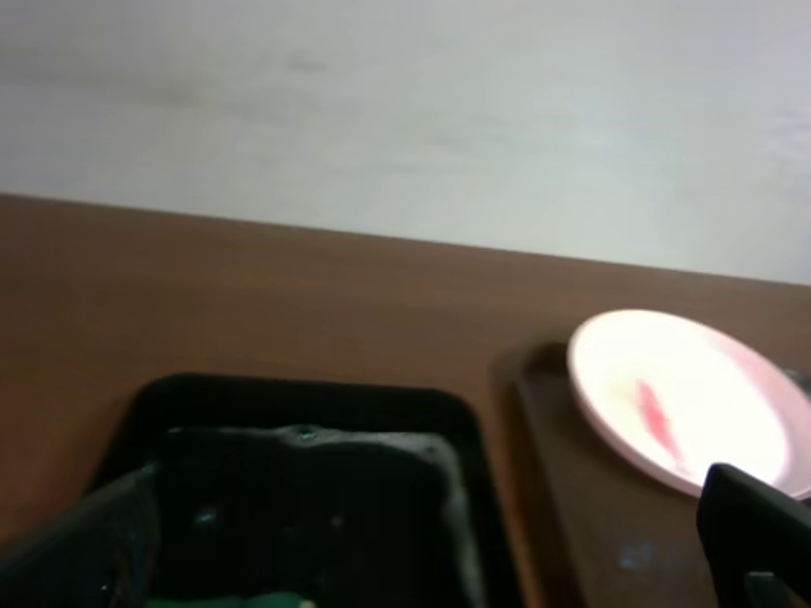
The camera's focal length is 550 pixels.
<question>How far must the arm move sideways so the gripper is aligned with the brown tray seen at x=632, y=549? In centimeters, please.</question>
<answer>It comes to 11.2 centimeters to the right.</answer>
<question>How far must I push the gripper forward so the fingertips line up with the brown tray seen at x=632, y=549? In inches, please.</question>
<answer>That'd be 5.7 inches.</answer>
